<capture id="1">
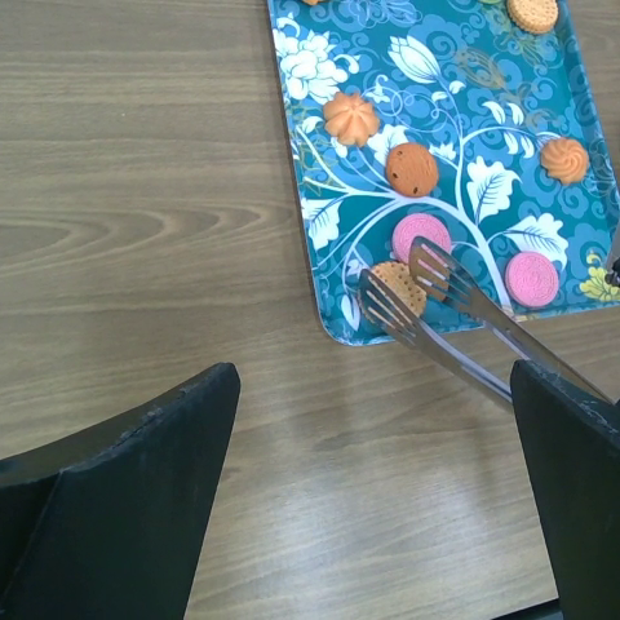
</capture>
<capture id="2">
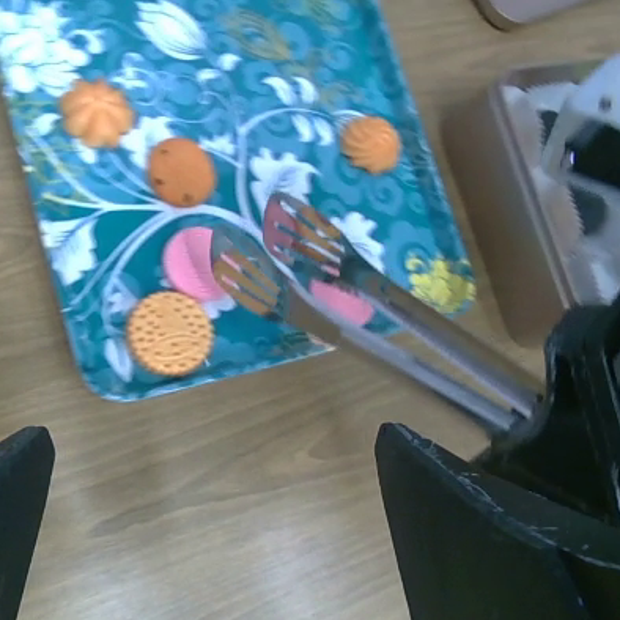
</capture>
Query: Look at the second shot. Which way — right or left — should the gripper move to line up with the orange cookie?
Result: left
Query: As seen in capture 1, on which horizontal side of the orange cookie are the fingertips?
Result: left
